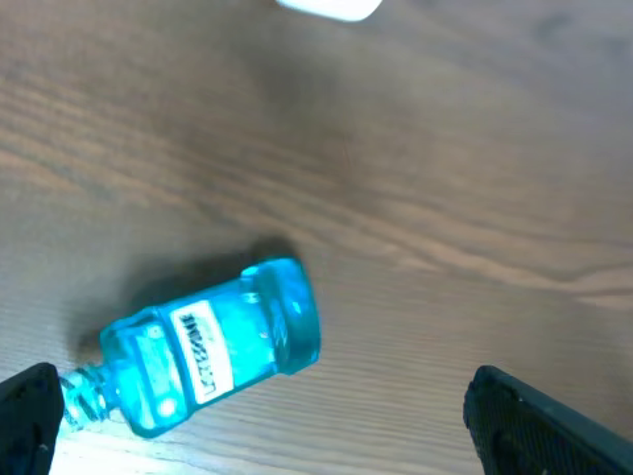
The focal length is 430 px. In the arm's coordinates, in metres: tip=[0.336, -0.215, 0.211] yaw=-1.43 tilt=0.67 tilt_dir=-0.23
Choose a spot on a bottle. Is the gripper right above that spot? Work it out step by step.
Bottle: at (209, 348)
Where the gripper would land: (182, 338)
Error right in the picture ~ 0.017 m
Error up in the picture ~ -0.006 m
Picture right, in the arm's axes = (cos(yaw), sin(yaw)) = (cos(-1.43), sin(-1.43)) = (0.140, -0.990)
Picture up, in the arm's axes = (-sin(yaw), cos(yaw)) = (0.990, 0.140)
Move = error right * picture right + error up * picture up = 0.017 * (0.140, -0.990) + (-0.006) * (0.990, 0.140) = (-0.004, -0.018) m
Target = tip + move = (0.336, -0.215) + (-0.004, -0.018) = (0.332, -0.233) m
Distance to move = sqrt((-0.004)**2 + (-0.018)**2) = 0.018 m
Lined up (within 0.02 m)? 0.018 < 0.02, so yes
